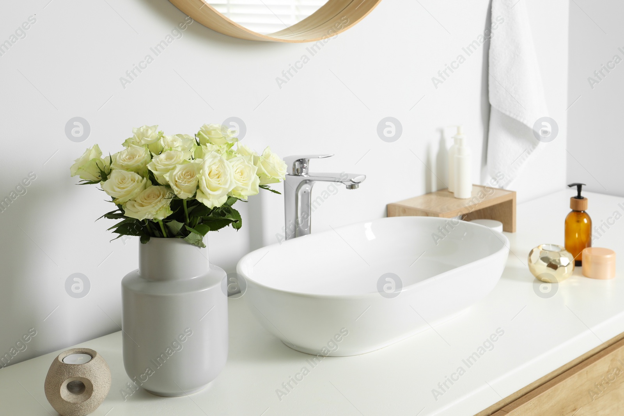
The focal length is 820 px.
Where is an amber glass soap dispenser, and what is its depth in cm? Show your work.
Position in the image: (578, 225)
Edges: (577, 265), (578, 183)
Size in pixels = √((578 - 577)² + (265 - 183)²) = 82 px
True size ≈ 17.2 cm
Distance from the camera = focal length · true size / size in pixels = 820 · 17.2 / 82 = 172.0 cm
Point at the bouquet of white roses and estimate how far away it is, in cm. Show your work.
Position in the image: (178, 182)
Edges: (81, 184), (285, 172)
Size in pixels = √((285 - 81)² + (184 - 172)²) = 204 px
True size ≈ 31.0 cm
Distance from the camera = focal length · true size / size in pixels = 820 · 31.0 / 204 = 124.6 cm
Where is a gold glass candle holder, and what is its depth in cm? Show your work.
Position in the image: (551, 263)
Edges: (529, 257), (573, 269)
Size in pixels = √((573 - 529)² + (269 - 257)²) = 46 px
True size ≈ 9.1 cm
Distance from the camera = focal length · true size / size in pixels = 820 · 9.1 / 46 = 162.2 cm
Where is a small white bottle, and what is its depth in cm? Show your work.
Position in the image: (462, 167)
Edges: (460, 127), (463, 198)
Size in pixels = √((463 - 460)² + (198 - 127)²) = 71 px
True size ≈ 16.6 cm
Distance from the camera = focal length · true size / size in pixels = 820 · 16.6 / 71 = 191.7 cm
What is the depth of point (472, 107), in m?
2.05
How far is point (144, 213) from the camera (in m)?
1.21
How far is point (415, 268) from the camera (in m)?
1.69
